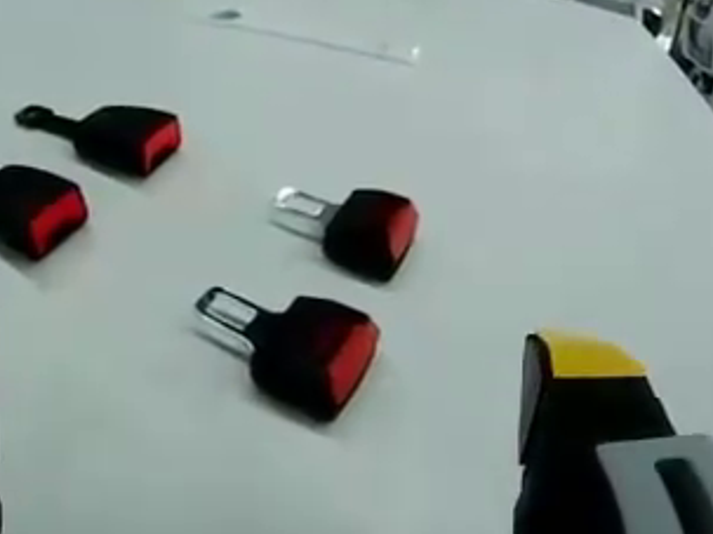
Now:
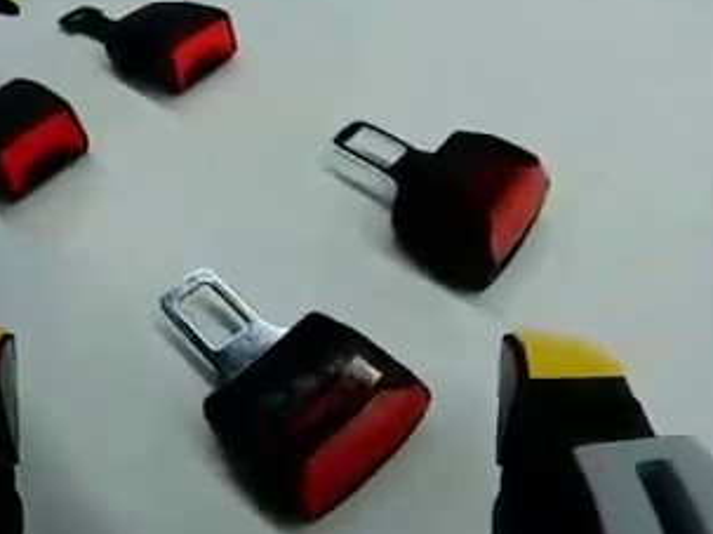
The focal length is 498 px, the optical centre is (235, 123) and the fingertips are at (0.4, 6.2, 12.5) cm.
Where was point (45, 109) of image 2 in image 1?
[58, 189]
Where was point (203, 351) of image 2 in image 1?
[234, 330]
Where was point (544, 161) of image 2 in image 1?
[414, 201]
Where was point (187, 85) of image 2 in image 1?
[150, 171]
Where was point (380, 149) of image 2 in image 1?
[305, 206]
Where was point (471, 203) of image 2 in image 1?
[375, 229]
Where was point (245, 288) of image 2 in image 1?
[241, 296]
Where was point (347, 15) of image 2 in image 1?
[253, 116]
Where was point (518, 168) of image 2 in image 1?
[399, 207]
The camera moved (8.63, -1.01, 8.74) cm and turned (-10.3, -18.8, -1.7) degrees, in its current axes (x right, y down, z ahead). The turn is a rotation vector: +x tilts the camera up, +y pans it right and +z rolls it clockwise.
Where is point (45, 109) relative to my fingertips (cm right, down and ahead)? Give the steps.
In image 1: (58, 189)
Lens distortion: small
Without the rotation = (58, 189) rotated by (10.3, 18.8, 1.7) degrees = (229, 95)
Shift in x = 229 − 45 = 184 px
Pixels from centre = 229 − 235 = -6 px
Depth = (focal length × move right − pixels from centre × move ahead) ÷ shift = (498 × 8.63 − (-6) × 8.74) ÷ 184 = (4297.74 − (-52.44)) ÷ 184 = 4350.18 ÷ 184 = 23.6 cm
Right of the camera ≈ -9.5 cm
Down from the camera ≈ -0.7 cm
Offset = (right, down, depth) − fingertips = (-9.5, -0.7, 23.6) − (0.4, 6.2, 12.5) = (-9.9, -6.9, 11.1) cm
Is that point where the fingertips would close? no
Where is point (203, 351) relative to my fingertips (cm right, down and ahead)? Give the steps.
In image 1: (234, 330)
Lens distortion: large, but it has little effect on this depth
Without the rotation = (234, 330) rotated by (10.3, 18.8, 1.7) degrees = (394, 241)
Shift in x = 394 − 203 = 191 px
Pixels from centre = 394 − 235 = 159 px
Depth = (focal length × move right − pixels from centre × move ahead) ÷ shift = (498 × 8.63 − 159 × 8.74) ÷ 191 = (4297.74 − 1389.66) ÷ 191 = 2908.08 ÷ 191 = 15.2 cm
Right of the camera ≈ -1.1 cm
Down from the camera ≈ 7.5 cm
Offset = (right, down, depth) − fingertips = (-1.1, 7.5, 15.2) − (0.4, 6.2, 12.5) = (-1.5, 1.3, 2.7) cm
Is that point where the fingertips would close? no
